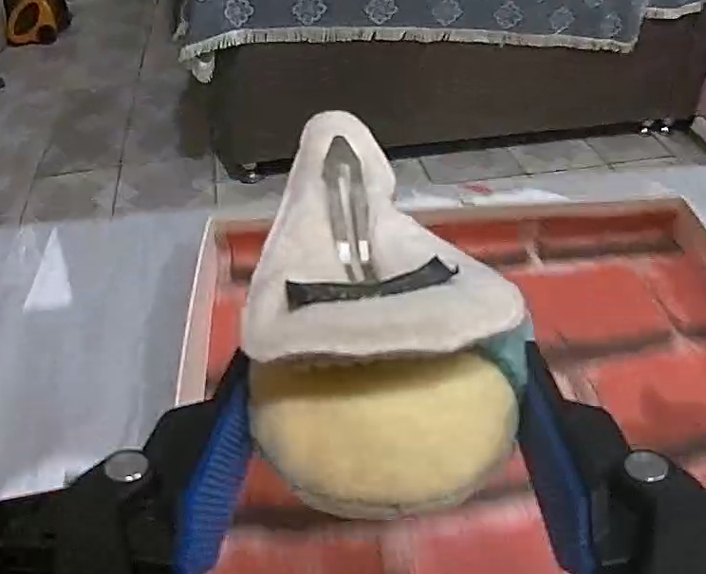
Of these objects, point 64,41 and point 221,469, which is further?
point 64,41

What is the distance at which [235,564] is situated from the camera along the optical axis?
240mm

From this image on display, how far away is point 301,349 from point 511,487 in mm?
211

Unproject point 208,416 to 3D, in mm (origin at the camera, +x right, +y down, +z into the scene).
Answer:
(-24, 22, 95)

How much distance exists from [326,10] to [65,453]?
127.3 centimetres

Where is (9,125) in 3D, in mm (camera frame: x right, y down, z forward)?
(-1330, -566, 1899)

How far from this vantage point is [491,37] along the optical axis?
56.44 inches

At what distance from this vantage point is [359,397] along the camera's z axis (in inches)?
3.80

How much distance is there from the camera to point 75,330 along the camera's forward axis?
1.068 feet

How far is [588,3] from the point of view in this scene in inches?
55.34

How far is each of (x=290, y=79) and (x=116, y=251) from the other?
117.0cm

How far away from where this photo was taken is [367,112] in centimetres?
156.3

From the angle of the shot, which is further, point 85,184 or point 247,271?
point 85,184

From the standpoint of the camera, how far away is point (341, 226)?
133 mm

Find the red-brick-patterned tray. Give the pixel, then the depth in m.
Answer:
(666, 338), 0.323 m

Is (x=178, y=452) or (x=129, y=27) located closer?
(x=178, y=452)

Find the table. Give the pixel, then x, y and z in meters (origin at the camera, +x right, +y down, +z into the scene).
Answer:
(2,319), at (-0.224, 0.028, 0.327)

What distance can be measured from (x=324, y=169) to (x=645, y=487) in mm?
109

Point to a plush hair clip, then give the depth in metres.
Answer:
(372, 262), 0.123 metres

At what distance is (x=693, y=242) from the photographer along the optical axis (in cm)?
35.9
